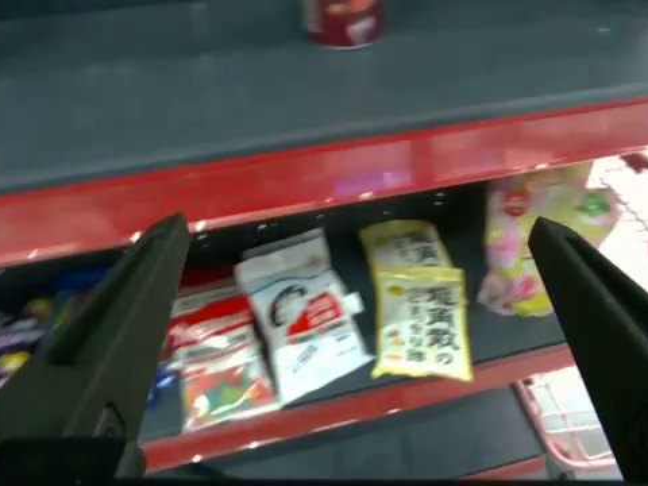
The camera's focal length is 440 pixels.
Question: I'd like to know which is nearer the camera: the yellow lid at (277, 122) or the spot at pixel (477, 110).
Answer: Not in view.

